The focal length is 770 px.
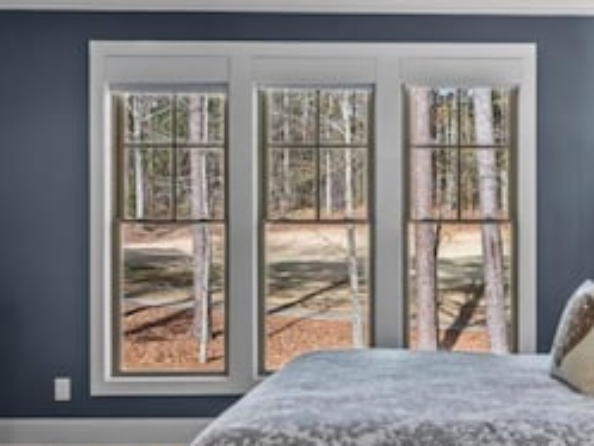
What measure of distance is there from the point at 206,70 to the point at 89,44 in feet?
2.38

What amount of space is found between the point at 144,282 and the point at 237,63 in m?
1.50

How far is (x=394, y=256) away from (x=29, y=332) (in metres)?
2.27

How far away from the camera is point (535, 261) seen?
15.0 feet

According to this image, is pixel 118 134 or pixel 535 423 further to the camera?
pixel 118 134

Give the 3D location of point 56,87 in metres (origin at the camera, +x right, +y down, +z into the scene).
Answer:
(-1.41, -0.82, 5.15)

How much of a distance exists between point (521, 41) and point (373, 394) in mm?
3268

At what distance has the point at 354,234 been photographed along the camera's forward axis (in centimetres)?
489

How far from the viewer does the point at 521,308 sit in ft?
15.1

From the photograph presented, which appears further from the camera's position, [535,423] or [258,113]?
[258,113]

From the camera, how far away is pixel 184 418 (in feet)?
16.2

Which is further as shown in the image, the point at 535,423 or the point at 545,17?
the point at 545,17

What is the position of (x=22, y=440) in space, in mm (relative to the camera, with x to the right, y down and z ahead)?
(-1617, 1331, 5064)

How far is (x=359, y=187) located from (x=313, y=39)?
37.2 inches

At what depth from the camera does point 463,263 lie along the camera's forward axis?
15.8 feet

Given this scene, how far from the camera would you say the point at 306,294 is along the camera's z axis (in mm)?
4981

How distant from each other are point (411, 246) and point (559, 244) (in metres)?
0.93

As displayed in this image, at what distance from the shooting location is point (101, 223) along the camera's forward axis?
200 inches

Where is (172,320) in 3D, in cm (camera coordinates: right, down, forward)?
(-75, 63, 514)

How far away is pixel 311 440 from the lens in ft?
5.48

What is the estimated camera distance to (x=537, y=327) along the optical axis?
4.56m
